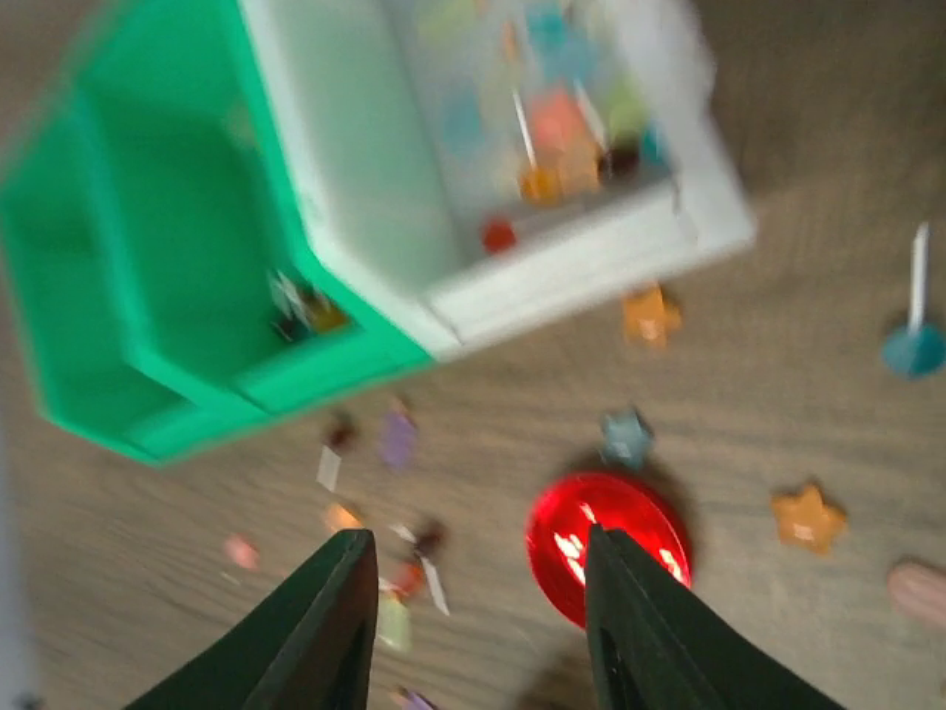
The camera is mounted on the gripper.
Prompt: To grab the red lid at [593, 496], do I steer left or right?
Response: right

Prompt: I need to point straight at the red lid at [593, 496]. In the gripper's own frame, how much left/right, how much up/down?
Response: right: 4.6 cm, down: 7.8 cm

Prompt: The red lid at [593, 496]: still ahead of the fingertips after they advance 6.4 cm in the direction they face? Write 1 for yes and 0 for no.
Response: 1

